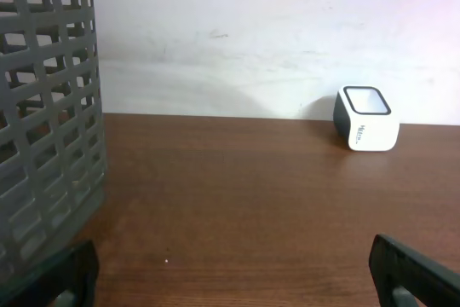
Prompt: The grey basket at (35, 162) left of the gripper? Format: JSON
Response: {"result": true}

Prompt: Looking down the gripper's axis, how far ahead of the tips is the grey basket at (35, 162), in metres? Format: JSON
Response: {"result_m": 0.129}

